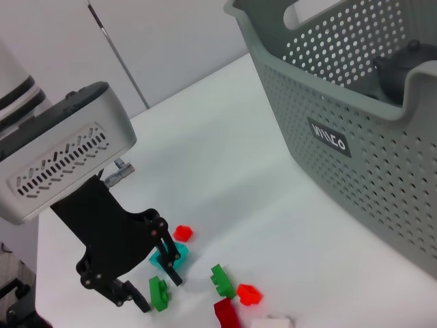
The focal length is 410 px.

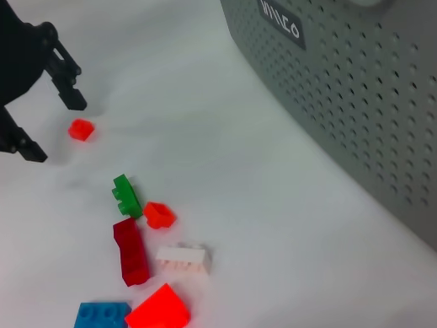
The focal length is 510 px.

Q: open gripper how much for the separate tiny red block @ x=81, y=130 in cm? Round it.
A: Approx. 2 cm.
